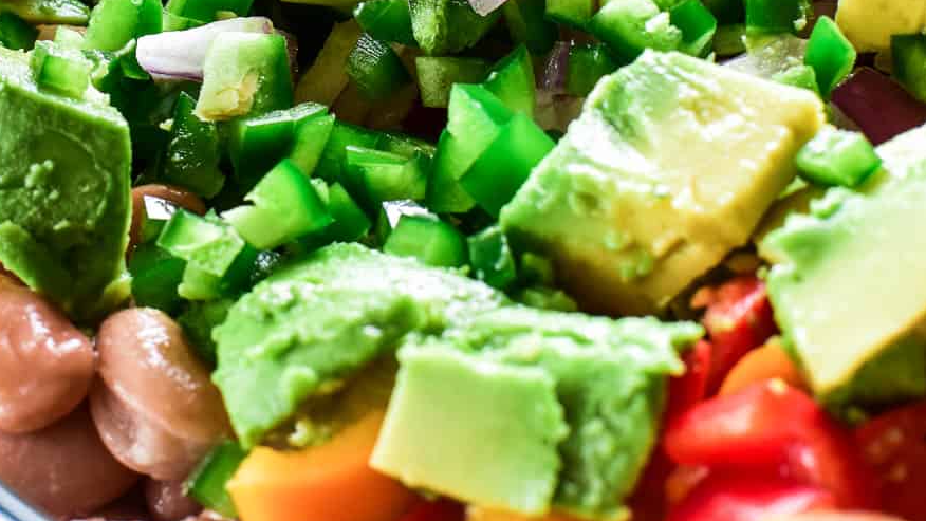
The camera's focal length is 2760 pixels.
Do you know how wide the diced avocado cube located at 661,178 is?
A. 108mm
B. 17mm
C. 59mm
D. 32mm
B. 17mm
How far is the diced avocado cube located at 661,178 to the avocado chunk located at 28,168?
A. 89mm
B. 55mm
B. 55mm
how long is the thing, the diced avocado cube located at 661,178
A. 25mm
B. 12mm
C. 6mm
A. 25mm
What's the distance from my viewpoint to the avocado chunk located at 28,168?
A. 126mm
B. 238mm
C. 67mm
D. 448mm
B. 238mm
